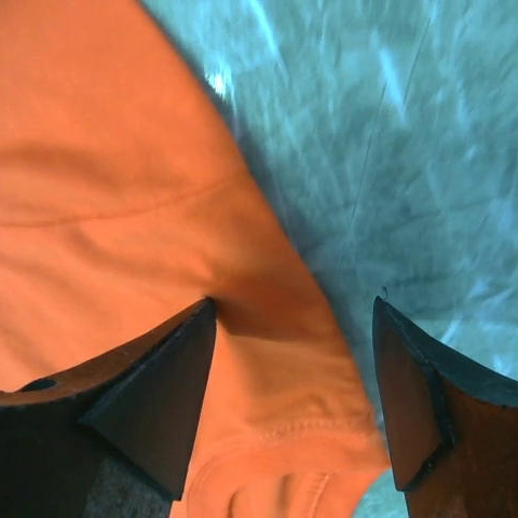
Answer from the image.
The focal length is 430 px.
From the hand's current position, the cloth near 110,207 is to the left.
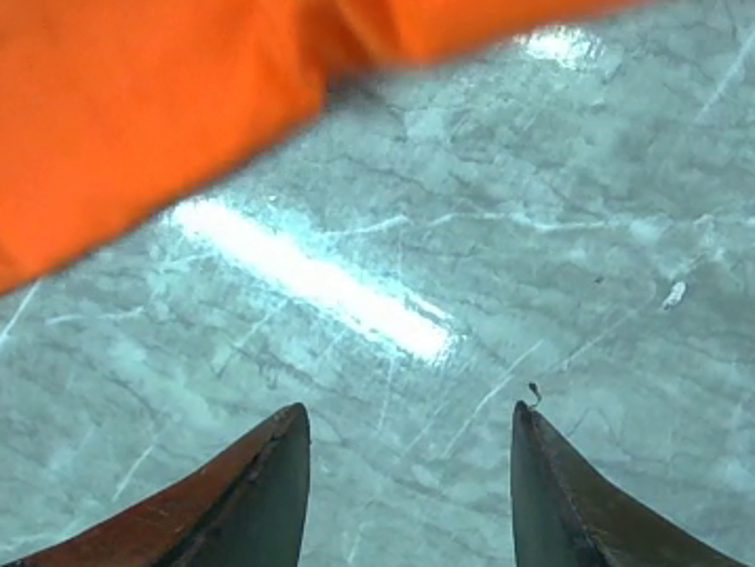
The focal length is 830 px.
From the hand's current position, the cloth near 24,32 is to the left.
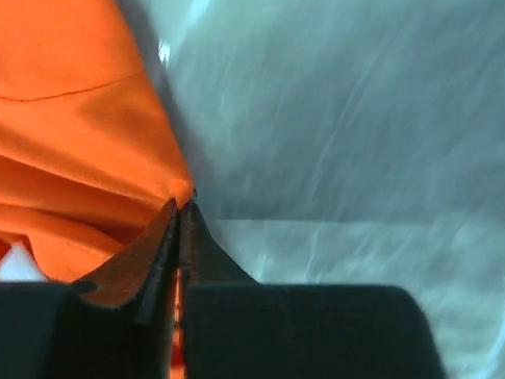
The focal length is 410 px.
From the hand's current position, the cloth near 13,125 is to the left.
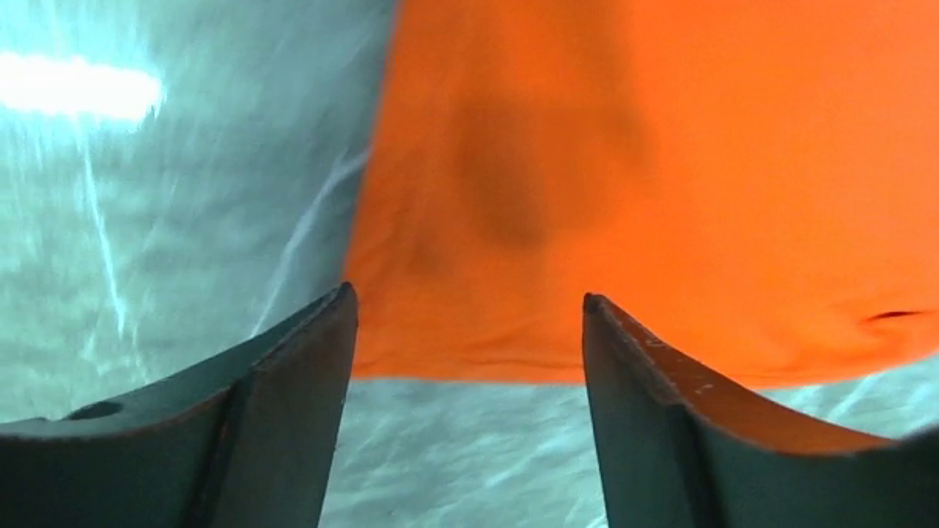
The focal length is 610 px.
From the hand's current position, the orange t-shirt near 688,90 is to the right.
